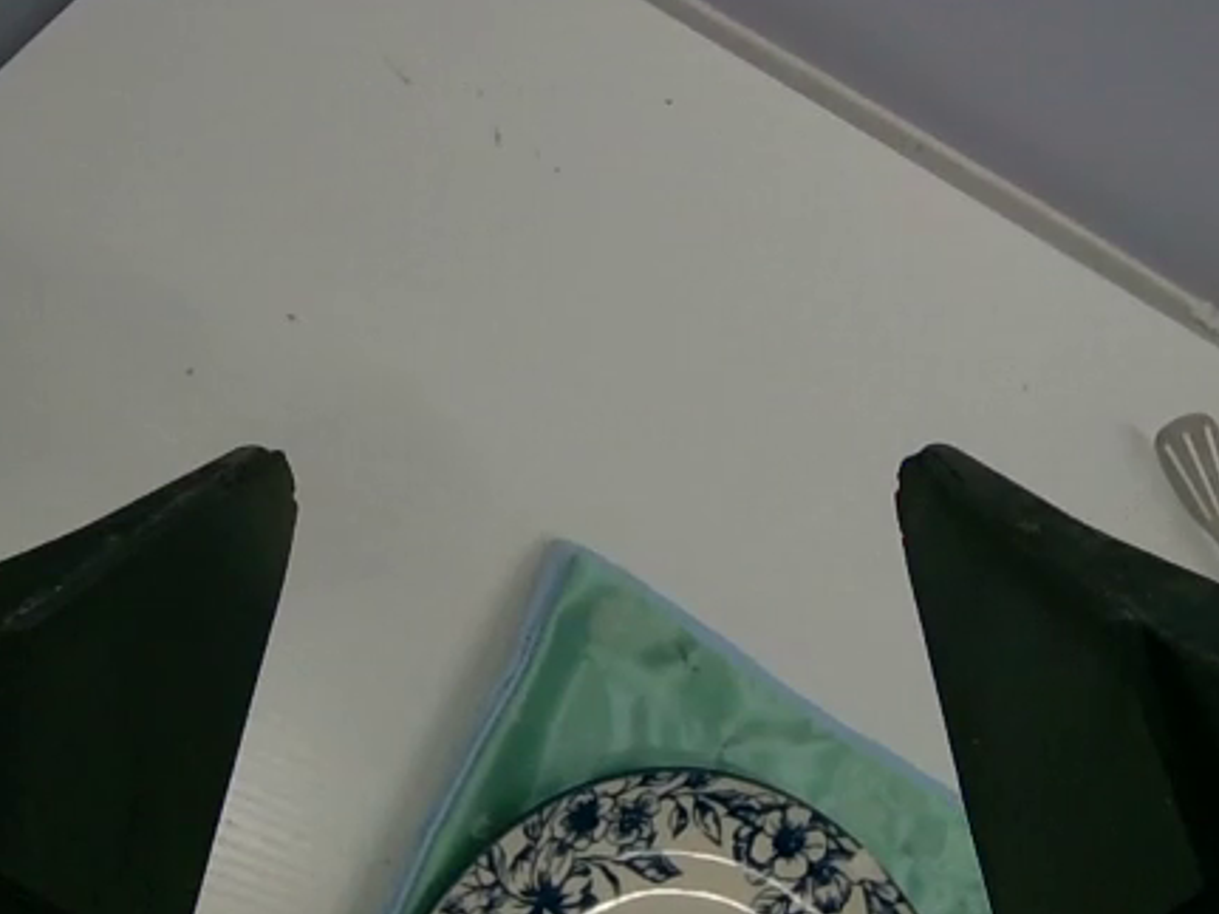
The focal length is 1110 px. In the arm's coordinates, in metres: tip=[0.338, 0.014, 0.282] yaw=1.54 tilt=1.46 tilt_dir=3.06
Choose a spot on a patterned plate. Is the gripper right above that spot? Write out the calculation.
Patterned plate: pixel (666, 884)
Spot straight below the gripper: (317, 799)
Offset right in the image ≈ 0.121 m
Offset up in the image ≈ -0.022 m
Image right, in the arm's axes = (cos(yaw), sin(yaw)) = (cos(1.54), sin(1.54)) = (0.031, 1.000)
Image up, in the arm's axes = (-sin(yaw), cos(yaw)) = (-1.000, 0.031)
Move = offset right * image right + offset up * image up = 0.121 * (0.031, 1.000) + (-0.022) * (-1.000, 0.031) = (0.026, 0.120) m
Goal = tip + move = (0.338, 0.014) + (0.026, 0.120) = (0.364, 0.134) m
Length of the move = sqrt(0.026^2 + 0.120^2) = 0.123 m
Lined up (within 0.02 m)? 0.123 >= 0.02, so no
